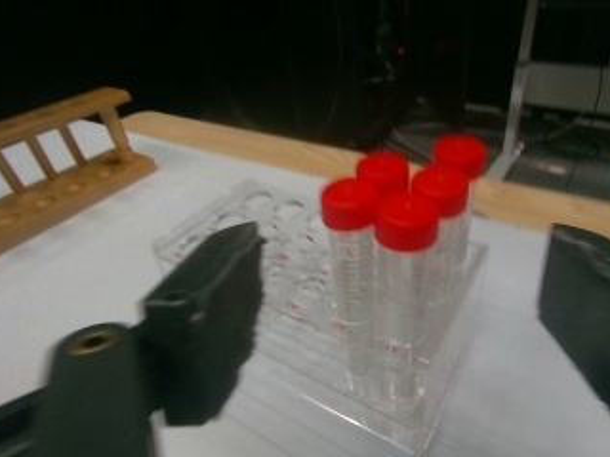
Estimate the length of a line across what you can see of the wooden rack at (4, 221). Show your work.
Real span ~ 9.2 cm
Opposite edges: (9, 118), (60, 220)
Apparent span = sqrt((60 - 9)**2 + (220 - 118)**2) = 114 px
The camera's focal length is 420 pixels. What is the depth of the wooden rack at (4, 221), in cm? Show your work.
Depth = focal length * real span / apparent span = 420 * 9.2 / 114 = 33.9 cm
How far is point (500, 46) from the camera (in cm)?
160.3
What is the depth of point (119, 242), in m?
0.340
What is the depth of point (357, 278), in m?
0.156
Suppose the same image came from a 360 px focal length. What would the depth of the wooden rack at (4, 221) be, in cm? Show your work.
Depth = focal length * real span / apparent span = 360 * 9.2 / 114 = 29.1 cm
